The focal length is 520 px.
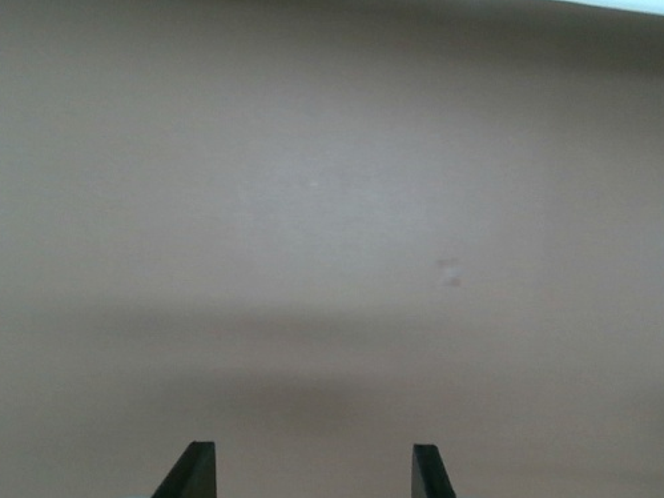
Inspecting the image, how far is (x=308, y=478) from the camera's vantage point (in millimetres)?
507

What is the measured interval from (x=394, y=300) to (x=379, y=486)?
0.19 m

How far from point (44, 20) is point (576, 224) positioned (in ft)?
1.81

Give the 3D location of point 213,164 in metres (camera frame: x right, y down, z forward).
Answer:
(-0.113, -0.081, 0.502)

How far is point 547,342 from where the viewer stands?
1.707 feet

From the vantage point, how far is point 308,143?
50.7 centimetres

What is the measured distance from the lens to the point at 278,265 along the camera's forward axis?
1.659ft

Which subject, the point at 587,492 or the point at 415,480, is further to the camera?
the point at 587,492

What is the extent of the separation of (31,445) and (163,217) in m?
0.25

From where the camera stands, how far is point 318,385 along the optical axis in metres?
0.51

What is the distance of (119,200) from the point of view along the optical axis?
497mm

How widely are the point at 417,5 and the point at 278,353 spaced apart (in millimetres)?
367

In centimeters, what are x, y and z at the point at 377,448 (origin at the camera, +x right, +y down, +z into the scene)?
(4.6, 20.1, 51.0)

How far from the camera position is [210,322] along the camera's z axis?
1.647 feet

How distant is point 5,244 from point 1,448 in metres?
0.20

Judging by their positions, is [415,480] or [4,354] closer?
[415,480]

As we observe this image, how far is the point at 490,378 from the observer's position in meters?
0.52

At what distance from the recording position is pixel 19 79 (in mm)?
493

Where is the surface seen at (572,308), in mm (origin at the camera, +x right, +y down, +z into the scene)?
(249, 61, 522)

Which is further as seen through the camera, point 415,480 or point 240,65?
point 240,65

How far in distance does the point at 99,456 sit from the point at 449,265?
39.1 centimetres
